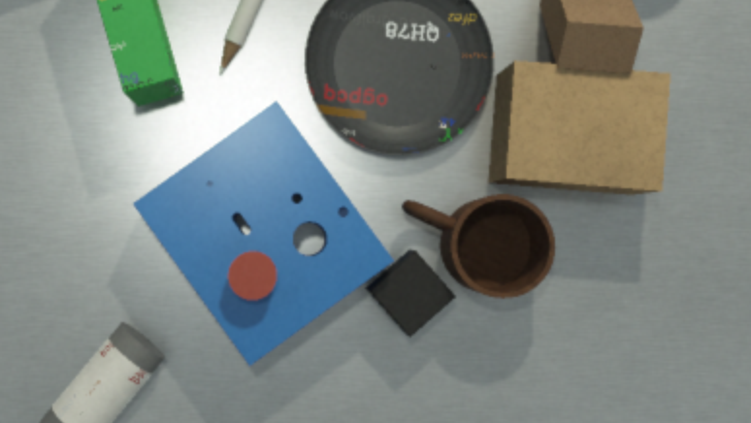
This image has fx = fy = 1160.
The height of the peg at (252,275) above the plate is 2.1 centimeters.
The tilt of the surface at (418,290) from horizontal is 0°.
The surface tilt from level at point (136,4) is 0°.
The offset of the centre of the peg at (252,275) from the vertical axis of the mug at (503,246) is 18.3 centimeters.
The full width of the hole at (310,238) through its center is 2.5 centimeters.
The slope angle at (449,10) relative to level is 26°.
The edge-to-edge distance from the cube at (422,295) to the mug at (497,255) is 1.1 centimeters.
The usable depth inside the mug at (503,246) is 6.4 centimeters.
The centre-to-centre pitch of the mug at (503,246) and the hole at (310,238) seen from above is 14.1 centimeters.
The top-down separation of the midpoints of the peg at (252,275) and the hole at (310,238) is 4.9 centimeters.
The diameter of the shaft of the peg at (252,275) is 3.5 centimeters.
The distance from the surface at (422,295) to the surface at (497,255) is 8.3 centimeters.
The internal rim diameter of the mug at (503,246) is 6.8 centimeters.
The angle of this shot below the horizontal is 85°.
